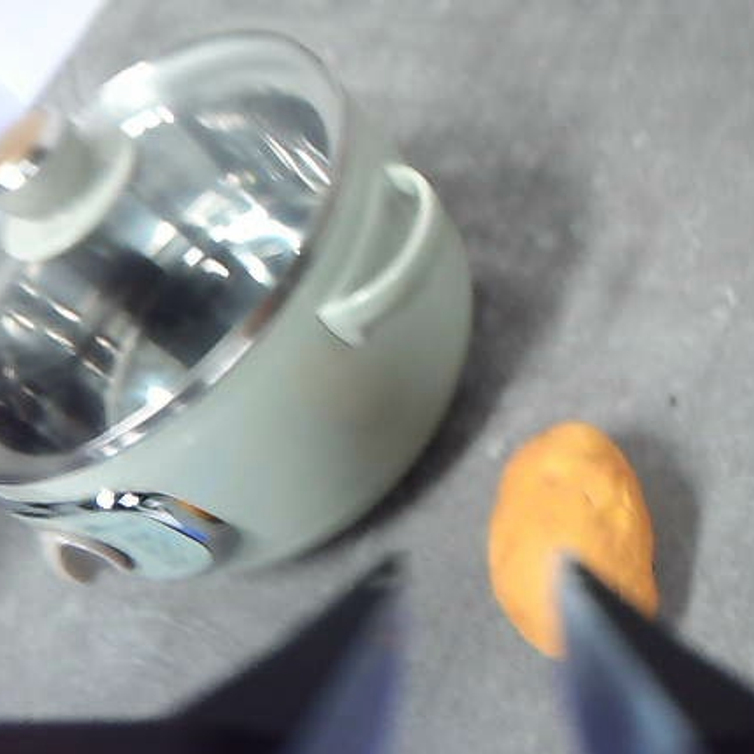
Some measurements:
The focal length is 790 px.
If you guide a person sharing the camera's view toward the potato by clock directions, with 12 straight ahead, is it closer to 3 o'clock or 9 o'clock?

3 o'clock

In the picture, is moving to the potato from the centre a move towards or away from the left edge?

away from

